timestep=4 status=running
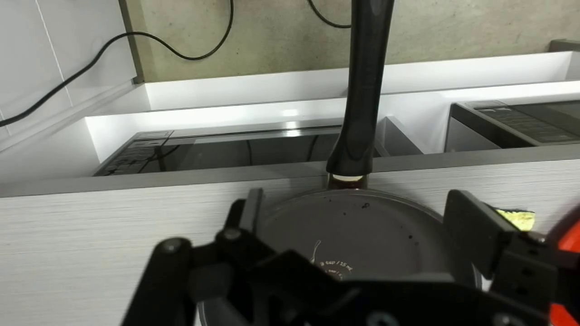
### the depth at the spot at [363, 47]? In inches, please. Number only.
9.6

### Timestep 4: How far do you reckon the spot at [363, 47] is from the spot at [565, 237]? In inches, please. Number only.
13.4

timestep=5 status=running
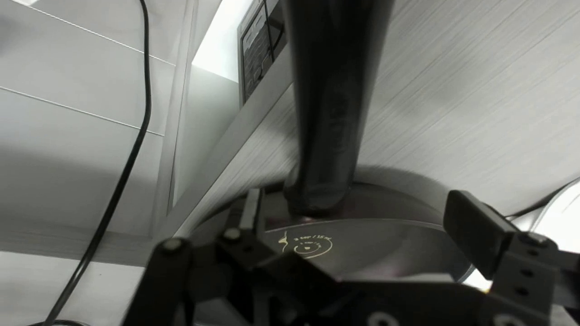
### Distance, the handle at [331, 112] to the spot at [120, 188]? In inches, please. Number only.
14.4

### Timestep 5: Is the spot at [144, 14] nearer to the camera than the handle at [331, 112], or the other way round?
handle at [331, 112]

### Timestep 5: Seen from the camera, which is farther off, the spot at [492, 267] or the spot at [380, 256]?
spot at [380, 256]

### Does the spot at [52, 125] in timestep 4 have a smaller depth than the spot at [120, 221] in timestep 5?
No

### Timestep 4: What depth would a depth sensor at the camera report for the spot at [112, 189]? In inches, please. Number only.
14.5

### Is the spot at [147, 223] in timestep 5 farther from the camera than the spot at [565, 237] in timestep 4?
Yes

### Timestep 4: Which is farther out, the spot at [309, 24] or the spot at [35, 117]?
spot at [309, 24]

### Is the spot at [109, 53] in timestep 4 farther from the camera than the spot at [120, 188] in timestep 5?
Yes

